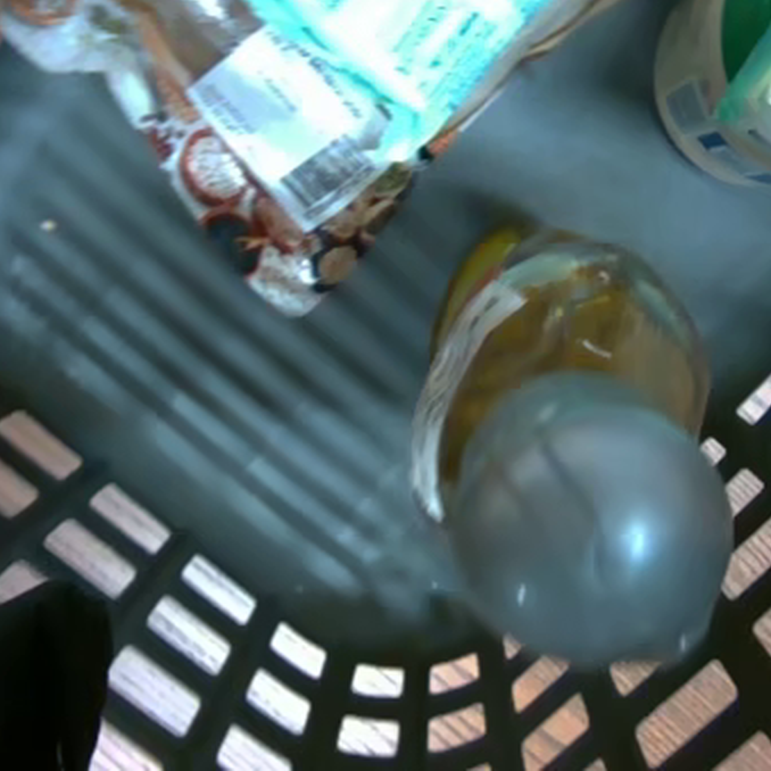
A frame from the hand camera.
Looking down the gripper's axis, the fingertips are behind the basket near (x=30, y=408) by 13 centimetres.
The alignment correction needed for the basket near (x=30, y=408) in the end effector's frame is 13 centimetres left and 4 centimetres down.
